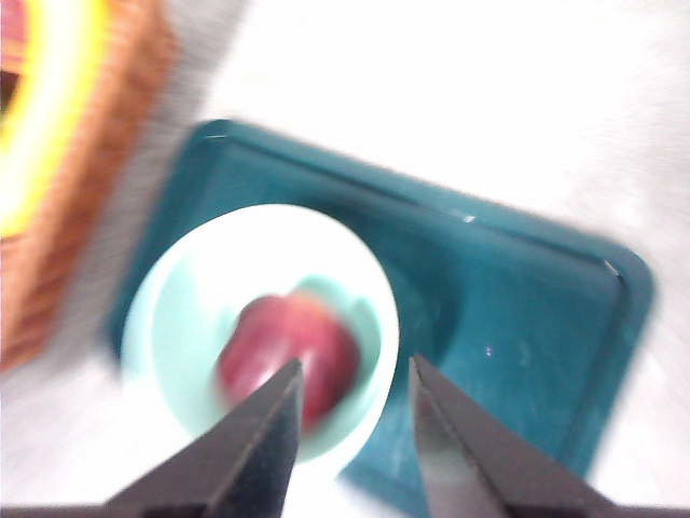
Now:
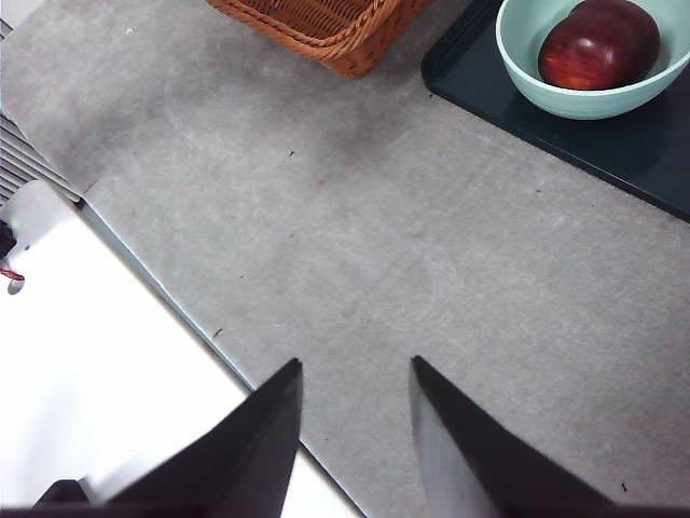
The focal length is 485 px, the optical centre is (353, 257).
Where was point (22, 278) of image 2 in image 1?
out of view
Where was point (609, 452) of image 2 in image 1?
out of view
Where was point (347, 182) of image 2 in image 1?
out of view
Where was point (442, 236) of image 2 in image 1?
out of view
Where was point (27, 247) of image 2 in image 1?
out of view
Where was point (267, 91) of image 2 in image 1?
out of view
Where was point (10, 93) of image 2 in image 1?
out of view
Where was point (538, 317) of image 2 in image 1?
out of view
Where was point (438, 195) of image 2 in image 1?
out of view
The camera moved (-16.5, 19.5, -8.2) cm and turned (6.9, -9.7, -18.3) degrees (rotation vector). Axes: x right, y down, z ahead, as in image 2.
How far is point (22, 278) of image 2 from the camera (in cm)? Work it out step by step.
Same point in image 1: out of view, so can't triangulate
Estimated depth ≈ 44.3 cm
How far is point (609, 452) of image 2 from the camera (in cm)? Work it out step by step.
Same point in image 1: out of view, so can't triangulate
Estimated depth ≈ 25.8 cm
